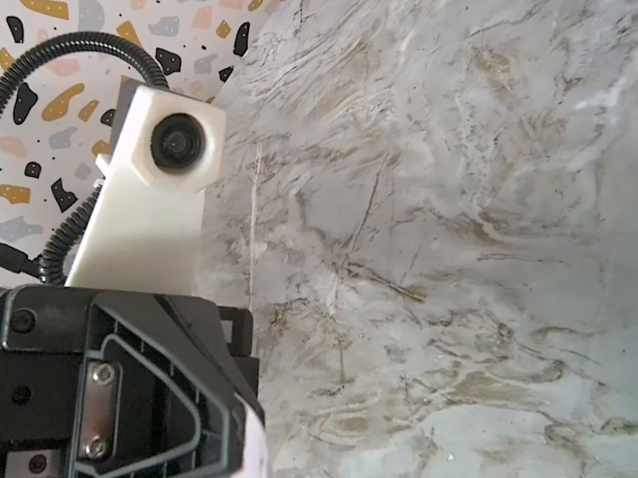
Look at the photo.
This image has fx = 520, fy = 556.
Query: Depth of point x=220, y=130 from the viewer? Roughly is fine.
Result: It's 20 centimetres away.
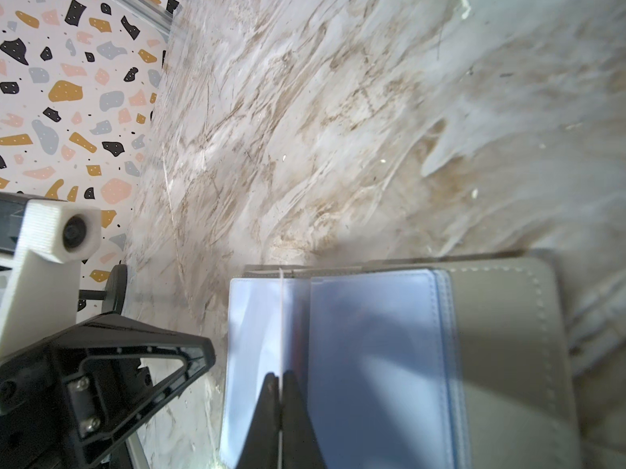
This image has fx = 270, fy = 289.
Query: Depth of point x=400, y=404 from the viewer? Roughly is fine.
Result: It's 10 centimetres away.
